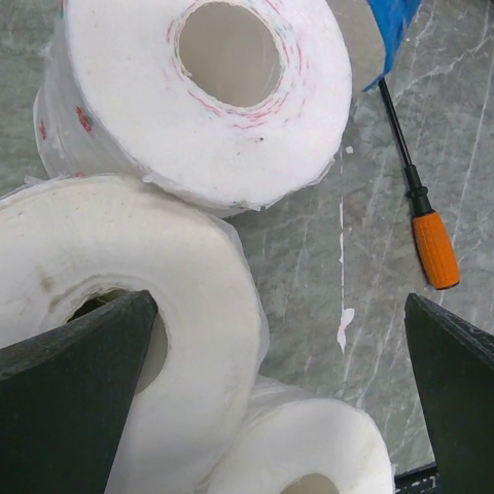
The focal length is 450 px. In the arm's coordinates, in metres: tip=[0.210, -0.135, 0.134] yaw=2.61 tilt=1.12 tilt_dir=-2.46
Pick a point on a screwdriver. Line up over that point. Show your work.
Screwdriver: at (435, 252)
Going straight down, the gripper lands at: (241, 301)
Gap right in the picture ≈ 0.220 m
Gap up in the picture ≈ 0.041 m
Picture right, in the arm's axes = (cos(yaw), sin(yaw)) = (cos(2.61), sin(2.61)) = (-0.862, 0.507)
Picture up, in the arm's axes = (-sin(yaw), cos(yaw)) = (-0.507, -0.862)
Move = gap right × picture right + gap up × picture up = 0.220 × (-0.862, 0.507) + 0.041 × (-0.507, -0.862) = (-0.210, 0.076) m
Goal = tip + move = (0.210, -0.135) + (-0.210, 0.076) = (0.000, -0.059) m
Distance to move = √((-0.210)² + 0.076²) = 0.223 m
Lined up to begin with (within 0.02 m)? 0.223 ≥ 0.02, so no
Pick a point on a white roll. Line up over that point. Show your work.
White roll: at (78, 239)
Going straight down, the gripper lands at: (241, 301)
Gap right in the picture ≈ -0.057 m
Gap up in the picture ≈ 0.019 m
Picture right, in the arm's axes = (cos(yaw), sin(yaw)) = (cos(2.61), sin(2.61)) = (-0.862, 0.507)
Picture up, in the arm's axes = (-sin(yaw), cos(yaw)) = (-0.507, -0.862)
Move = gap right × picture right + gap up × picture up = -0.057 × (-0.862, 0.507) + 0.019 × (-0.507, -0.862) = (0.040, -0.045) m
Goal = tip + move = (0.210, -0.135) + (0.040, -0.045) = (0.250, -0.180) m
Distance to move = √(0.040² + (-0.045)²) = 0.060 m
Lined up to begin with (within 0.02 m)? 0.060 ≥ 0.02, so no
